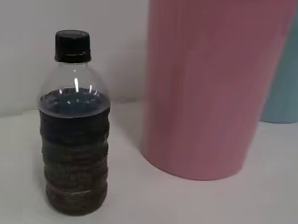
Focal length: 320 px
width (the bottle at (75, 129)): 2.6 inches.
the bottle at (75, 129) longest dimension: 7.3 inches.
the pink bin at (217, 73)-the bottle at (75, 129) closer to camera: The bottle.
